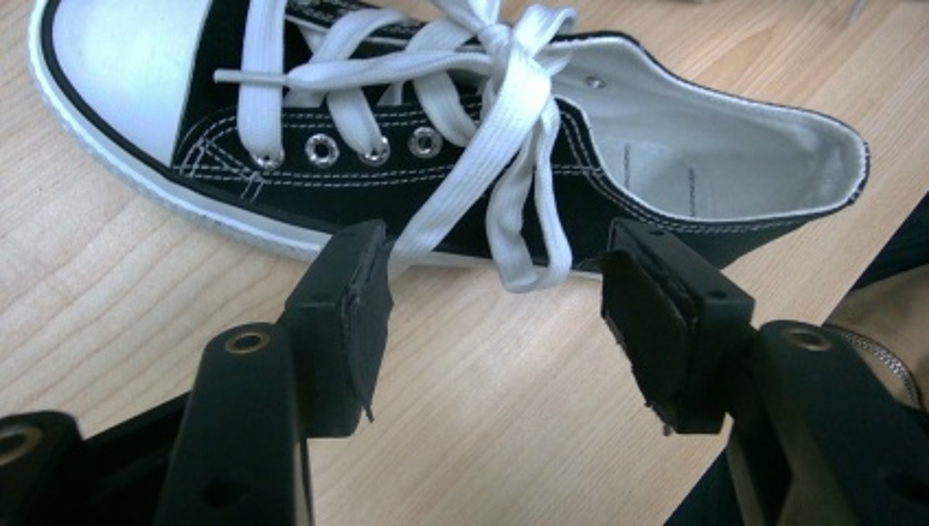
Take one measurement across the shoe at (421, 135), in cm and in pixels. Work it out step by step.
True span ≈ 24.8 cm
Endpoints: (45, 94), (862, 185)
Span in the image = √((862 - 45)² + (185 - 94)²) = 822 px
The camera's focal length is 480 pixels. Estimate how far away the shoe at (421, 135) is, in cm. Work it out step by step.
Distance from the camera = focal length × true span / span in the image = 480 × 24.8 / 822 = 14.5 cm
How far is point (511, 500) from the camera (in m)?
0.19
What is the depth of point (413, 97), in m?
0.14
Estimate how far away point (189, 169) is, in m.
0.14
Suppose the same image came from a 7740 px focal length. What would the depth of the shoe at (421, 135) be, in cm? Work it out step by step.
Distance from the camera = focal length × true span / span in the image = 7740 × 24.8 / 822 = 233.5 cm
